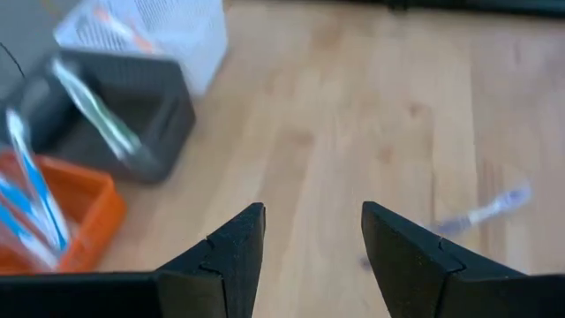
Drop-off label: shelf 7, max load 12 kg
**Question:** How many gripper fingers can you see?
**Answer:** There are two gripper fingers.

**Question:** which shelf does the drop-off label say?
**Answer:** Shelf 7

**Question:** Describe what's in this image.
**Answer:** A blurry view past two black gripper fingers of a light wooden surface, with orange, dark grey and white containers on the left and a thin pale object lying on the right.

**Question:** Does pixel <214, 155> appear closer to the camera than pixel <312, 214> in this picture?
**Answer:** no

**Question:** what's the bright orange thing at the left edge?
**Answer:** An orange bin

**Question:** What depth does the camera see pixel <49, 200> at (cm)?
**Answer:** About 29.1cm from the camera.

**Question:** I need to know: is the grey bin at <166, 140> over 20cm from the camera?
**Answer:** yes

